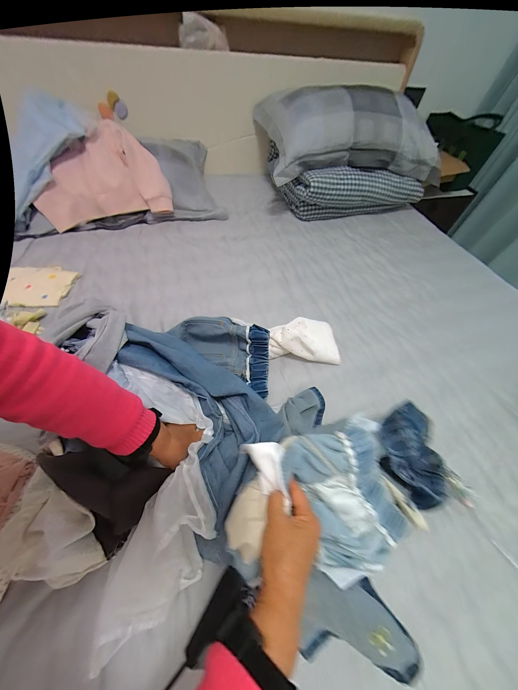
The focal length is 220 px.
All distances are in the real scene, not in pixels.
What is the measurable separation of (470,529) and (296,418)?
13.99 inches

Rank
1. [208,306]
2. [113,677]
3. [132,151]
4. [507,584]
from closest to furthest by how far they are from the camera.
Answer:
[113,677] < [507,584] < [208,306] < [132,151]

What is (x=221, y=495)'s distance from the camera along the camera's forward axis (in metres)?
0.359

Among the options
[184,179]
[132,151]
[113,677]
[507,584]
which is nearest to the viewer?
[113,677]

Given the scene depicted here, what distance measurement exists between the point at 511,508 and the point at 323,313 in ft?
1.793

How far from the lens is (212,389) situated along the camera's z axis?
44.4 cm

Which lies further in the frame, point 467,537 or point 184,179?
point 184,179

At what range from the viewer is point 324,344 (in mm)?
561

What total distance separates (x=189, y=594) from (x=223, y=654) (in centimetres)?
20.4

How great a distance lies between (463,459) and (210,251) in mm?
899

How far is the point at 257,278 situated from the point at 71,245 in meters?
0.712

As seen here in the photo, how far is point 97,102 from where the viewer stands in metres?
0.928

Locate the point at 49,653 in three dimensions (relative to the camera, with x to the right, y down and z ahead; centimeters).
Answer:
(-27.3, 40.3, 28.9)

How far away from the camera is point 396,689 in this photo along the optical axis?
0.952 ft

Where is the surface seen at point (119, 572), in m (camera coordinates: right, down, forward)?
(-0.181, 0.296, 0.289)

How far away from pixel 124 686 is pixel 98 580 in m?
0.119

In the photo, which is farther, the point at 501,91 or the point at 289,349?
the point at 501,91

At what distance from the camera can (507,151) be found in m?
1.352

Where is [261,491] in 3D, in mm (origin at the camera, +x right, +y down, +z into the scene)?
(4, 203, 307)

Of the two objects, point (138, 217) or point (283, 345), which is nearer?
point (283, 345)

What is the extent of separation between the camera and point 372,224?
3.330 ft

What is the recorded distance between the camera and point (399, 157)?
94.3 centimetres
